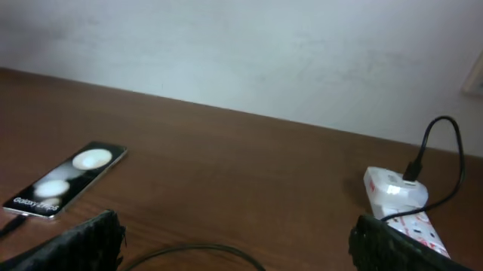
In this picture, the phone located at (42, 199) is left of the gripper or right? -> left
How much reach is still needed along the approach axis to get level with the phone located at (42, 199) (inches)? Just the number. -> 6.8
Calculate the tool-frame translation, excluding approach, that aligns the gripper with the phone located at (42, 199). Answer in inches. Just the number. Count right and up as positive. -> -9.9, -5.2
